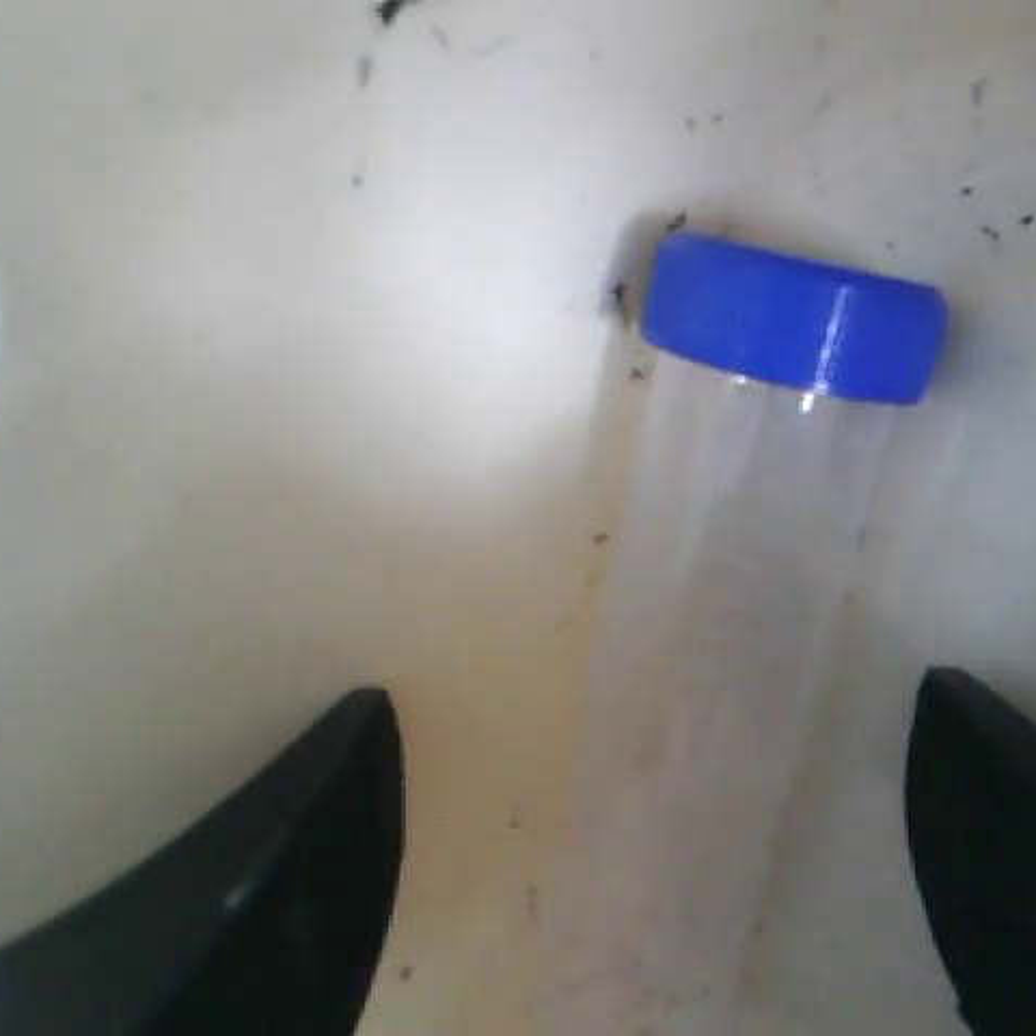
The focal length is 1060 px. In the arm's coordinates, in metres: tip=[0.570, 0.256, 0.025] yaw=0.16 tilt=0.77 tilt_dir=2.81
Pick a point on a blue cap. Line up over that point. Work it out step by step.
Blue cap: pixel (775, 318)
Going straight down, the gripper lands at: (760, 738)
Error right in the picture: about 0.013 m
Error up in the picture: about 0.051 m
Picture right, in the arm's axes = (cos(yaw), sin(yaw)) = (cos(0.16), sin(0.16)) = (0.987, 0.159)
Picture up, in the arm's axes = (-sin(yaw), cos(yaw)) = (-0.159, 0.987)
Move = error right * picture right + error up * picture up = 0.013 * (0.987, 0.159) + 0.051 * (-0.159, 0.987) = (0.005, 0.052) m
New position = tip + move = (0.570, 0.256) + (0.005, 0.052) = (0.575, 0.308) m
Length of the move = sqrt(0.005^2 + 0.052^2) = 0.052 m
Lined up already (within 0.02 m)? 0.052 >= 0.02, so no
